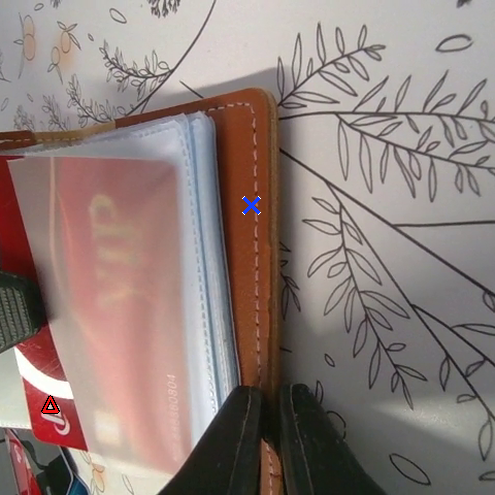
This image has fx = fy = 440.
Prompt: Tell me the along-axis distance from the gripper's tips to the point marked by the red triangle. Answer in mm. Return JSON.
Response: {"result_mm": 24}

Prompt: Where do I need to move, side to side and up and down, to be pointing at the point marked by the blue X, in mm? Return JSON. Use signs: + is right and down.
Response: {"right_mm": -6, "down_mm": -41}

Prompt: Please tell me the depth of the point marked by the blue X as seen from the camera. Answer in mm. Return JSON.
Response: {"result_mm": 89}

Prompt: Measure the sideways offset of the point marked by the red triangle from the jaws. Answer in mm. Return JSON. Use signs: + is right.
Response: {"right_mm": -67}

